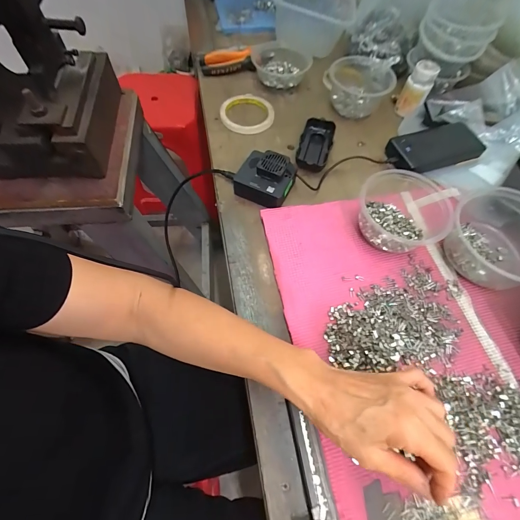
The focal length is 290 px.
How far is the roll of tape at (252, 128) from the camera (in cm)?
53.8
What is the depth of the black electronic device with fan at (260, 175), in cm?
44.2
